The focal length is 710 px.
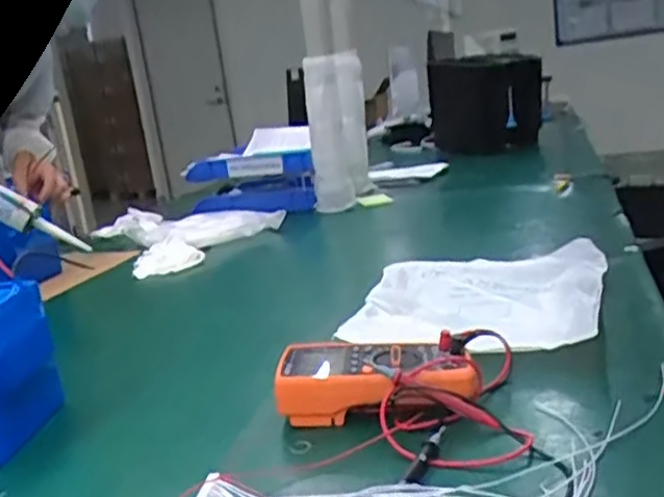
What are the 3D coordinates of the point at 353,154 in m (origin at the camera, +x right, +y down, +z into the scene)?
(0.044, -0.195, 1.462)

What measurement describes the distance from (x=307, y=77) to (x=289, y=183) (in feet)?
0.907

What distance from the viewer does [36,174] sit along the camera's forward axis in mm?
1243

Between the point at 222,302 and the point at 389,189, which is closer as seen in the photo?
the point at 222,302

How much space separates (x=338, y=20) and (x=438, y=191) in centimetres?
42.6

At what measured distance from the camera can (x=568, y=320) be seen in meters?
0.747

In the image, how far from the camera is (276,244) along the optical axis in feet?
4.444

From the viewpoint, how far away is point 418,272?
3.012ft

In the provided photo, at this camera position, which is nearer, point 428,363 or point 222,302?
point 428,363

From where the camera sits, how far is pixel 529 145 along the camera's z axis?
70.43 inches

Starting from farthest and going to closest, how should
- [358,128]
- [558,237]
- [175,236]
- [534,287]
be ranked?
[358,128] → [175,236] → [558,237] → [534,287]

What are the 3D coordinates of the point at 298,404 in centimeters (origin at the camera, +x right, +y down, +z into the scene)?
(-3.0, 14.0, 63.3)

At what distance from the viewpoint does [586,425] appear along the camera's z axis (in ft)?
1.914

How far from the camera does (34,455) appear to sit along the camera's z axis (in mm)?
669

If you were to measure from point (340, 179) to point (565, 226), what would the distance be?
0.470m

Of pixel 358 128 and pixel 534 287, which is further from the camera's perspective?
pixel 358 128

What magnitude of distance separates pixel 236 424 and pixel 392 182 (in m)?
0.959

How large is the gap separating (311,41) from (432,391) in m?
0.968

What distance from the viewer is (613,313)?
730mm

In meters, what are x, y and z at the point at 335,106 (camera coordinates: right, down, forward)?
(0.007, -0.280, 1.392)

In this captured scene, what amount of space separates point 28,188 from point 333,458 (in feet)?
2.905

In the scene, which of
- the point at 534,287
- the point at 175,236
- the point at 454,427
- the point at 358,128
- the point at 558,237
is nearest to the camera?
the point at 454,427

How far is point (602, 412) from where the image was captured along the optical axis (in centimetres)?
59.6
